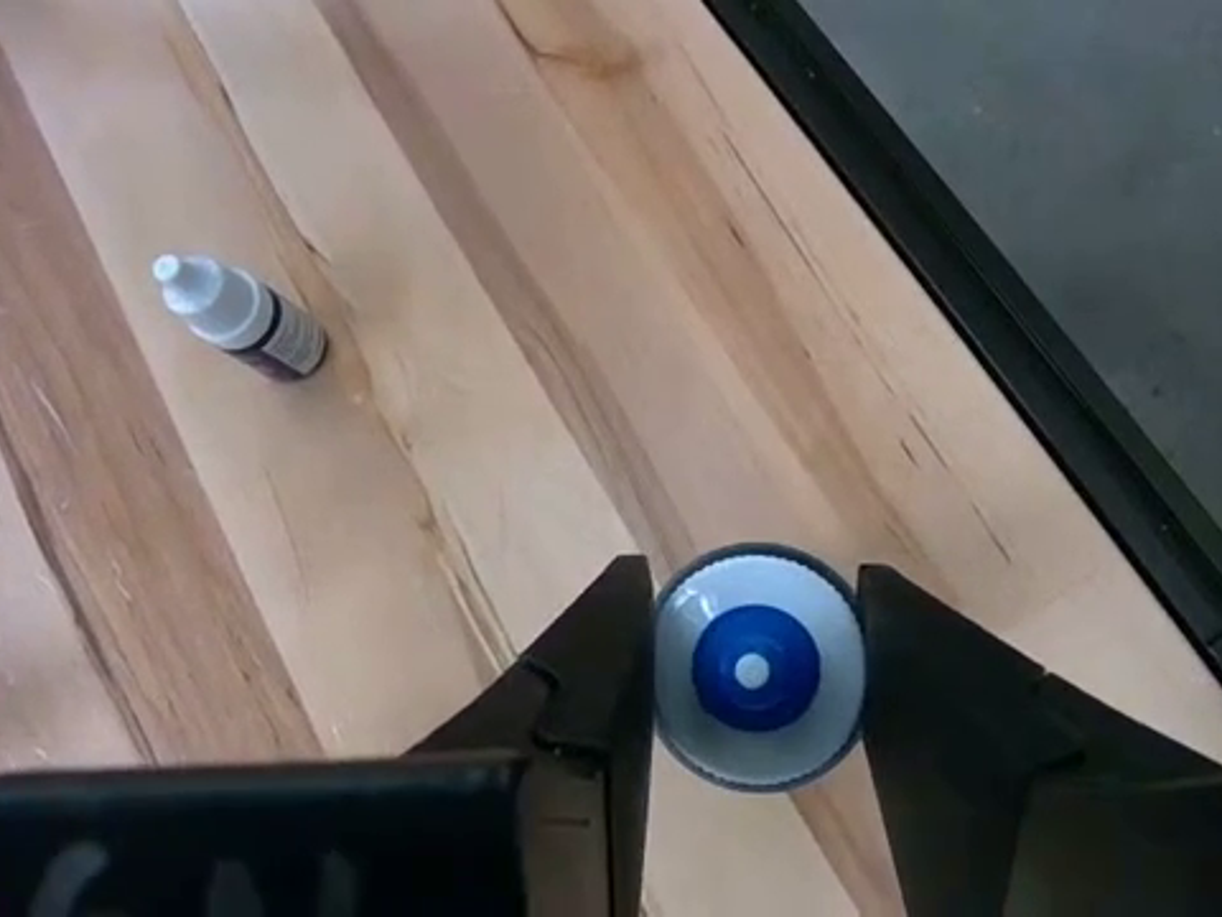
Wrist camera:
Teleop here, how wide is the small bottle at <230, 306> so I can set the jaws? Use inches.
Maybe 0.7 in.

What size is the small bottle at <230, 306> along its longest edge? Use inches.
Around 1.7 in long.

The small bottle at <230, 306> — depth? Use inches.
The depth is 7.3 in.

